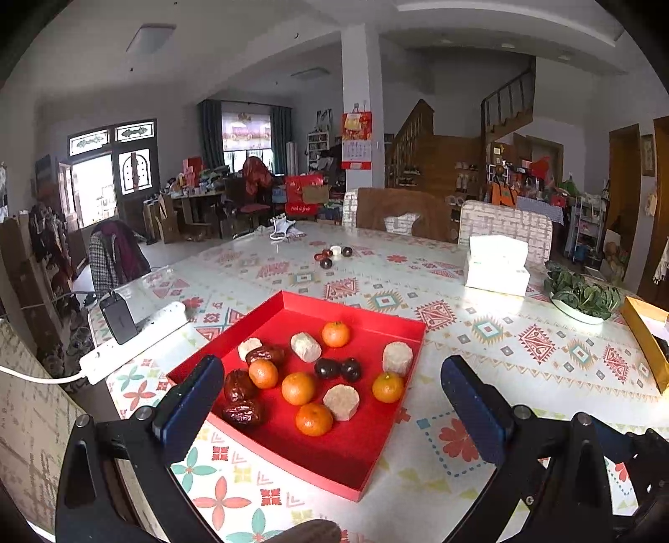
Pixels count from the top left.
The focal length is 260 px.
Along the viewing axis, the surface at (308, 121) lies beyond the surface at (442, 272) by 5363 millimetres.
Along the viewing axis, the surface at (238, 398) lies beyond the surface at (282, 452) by 33 millimetres.
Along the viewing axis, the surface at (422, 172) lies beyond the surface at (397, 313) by 3052 millimetres.
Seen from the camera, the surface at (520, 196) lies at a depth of 2147 millimetres.
